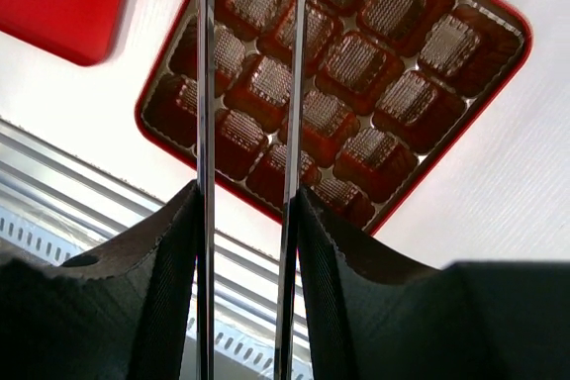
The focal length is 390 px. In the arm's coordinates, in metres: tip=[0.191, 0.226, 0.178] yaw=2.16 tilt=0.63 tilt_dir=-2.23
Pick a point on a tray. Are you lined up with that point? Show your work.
Tray: at (413, 47)
Going straight down, the gripper lands at: (296, 110)
Offset right in the image ~ 0.077 m
Offset up in the image ~ 0.048 m
Image right, in the arm's axes = (cos(yaw), sin(yaw)) = (cos(2.16), sin(2.16)) = (-0.556, 0.831)
Image up, in the arm's axes = (-sin(yaw), cos(yaw)) = (-0.831, -0.556)
Move = offset right * image right + offset up * image up = 0.077 * (-0.556, 0.831) + 0.048 * (-0.831, -0.556) = (-0.083, 0.037) m
Goal = tip + move = (0.191, 0.226) + (-0.083, 0.037) = (0.108, 0.263) m
Distance to move = sqrt((-0.083)**2 + 0.037**2) = 0.091 m
Lined up (within 0.02 m)? 0.091 >= 0.02, so no
